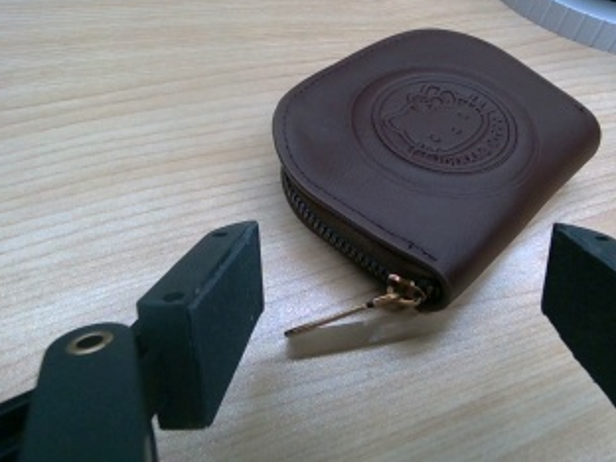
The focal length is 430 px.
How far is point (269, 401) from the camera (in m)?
0.11
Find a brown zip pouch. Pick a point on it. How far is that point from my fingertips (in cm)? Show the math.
Where the fingertips would meet: pixel (400, 253), depth ~ 11.4 cm
Brown zip pouch: pixel (431, 139), depth ~ 13.9 cm
Ahead = object depth - fingertip depth = 13.9 - 11.4 = 2.5 cm
Right of the fingertips ~ 1.2 cm
Down from the fingertips ~ -3.5 cm
Total distance = sqrt(ahead**2 + right**2 + down**2) = sqrt(2.5**2 + 1.2**2 + (-3.5)**2) = 4.5 cm
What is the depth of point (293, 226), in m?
0.14
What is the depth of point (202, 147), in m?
0.16
